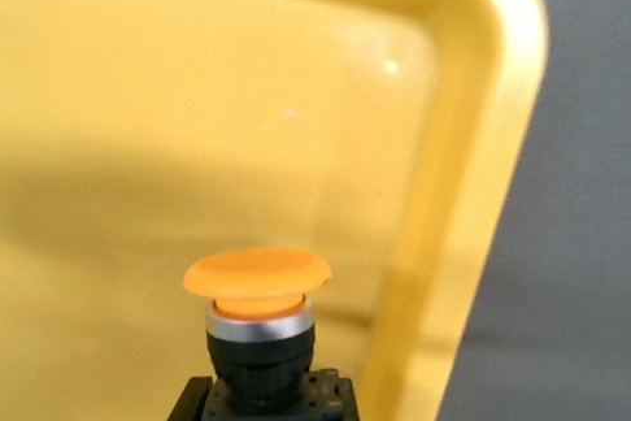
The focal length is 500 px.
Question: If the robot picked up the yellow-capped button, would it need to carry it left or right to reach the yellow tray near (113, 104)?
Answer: left

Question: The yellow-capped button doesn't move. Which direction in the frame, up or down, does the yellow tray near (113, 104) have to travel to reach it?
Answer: down

